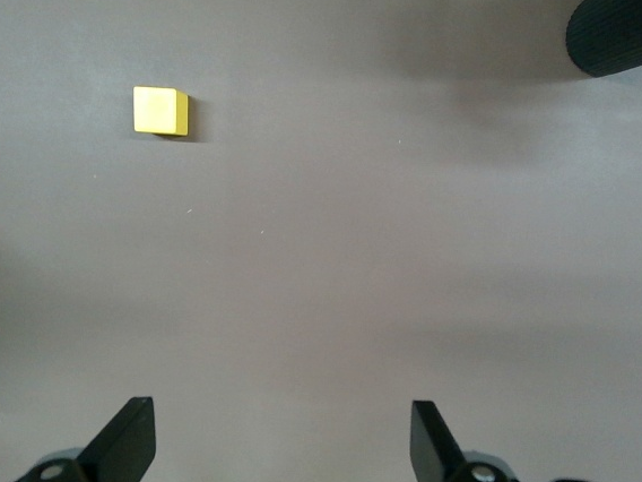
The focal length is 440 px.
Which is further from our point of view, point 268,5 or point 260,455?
point 260,455

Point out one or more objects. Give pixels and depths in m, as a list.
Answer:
- small bright yellow cube (161, 112): 0.504 m

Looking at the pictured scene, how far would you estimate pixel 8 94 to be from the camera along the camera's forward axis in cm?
55.0

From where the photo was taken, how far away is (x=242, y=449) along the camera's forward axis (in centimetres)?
62.9

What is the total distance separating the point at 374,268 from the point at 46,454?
0.56m

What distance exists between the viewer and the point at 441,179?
1.831 ft

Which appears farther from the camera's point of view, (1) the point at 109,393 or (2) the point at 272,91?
(1) the point at 109,393

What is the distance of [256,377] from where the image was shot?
60.9cm

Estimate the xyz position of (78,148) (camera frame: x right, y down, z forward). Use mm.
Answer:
(-313, -119, 560)

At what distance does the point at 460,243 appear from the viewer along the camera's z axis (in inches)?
22.48

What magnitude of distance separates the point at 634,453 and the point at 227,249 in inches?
25.22

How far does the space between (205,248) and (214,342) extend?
0.434ft

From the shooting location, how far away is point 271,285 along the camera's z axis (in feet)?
1.92

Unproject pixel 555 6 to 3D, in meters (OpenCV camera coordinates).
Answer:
(0.277, -0.277, 0.522)

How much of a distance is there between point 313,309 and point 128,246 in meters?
0.26

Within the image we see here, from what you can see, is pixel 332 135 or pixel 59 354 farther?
pixel 59 354

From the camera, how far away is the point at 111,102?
0.55 metres

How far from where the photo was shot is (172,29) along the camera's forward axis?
21.03 inches
